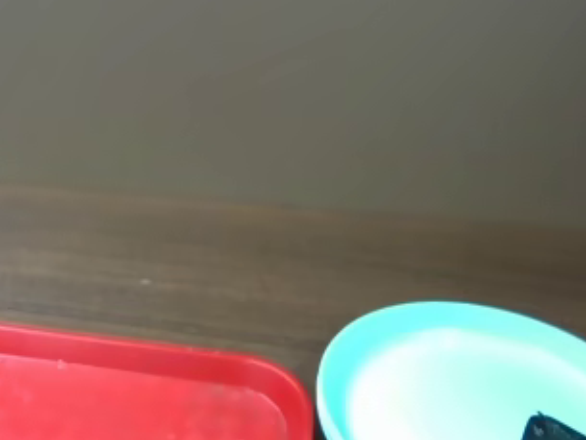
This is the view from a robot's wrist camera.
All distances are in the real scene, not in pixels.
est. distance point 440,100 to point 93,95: 13.3 inches
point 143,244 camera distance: 21.5 inches
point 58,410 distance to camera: 13.8 inches
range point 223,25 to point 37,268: 11.0 inches
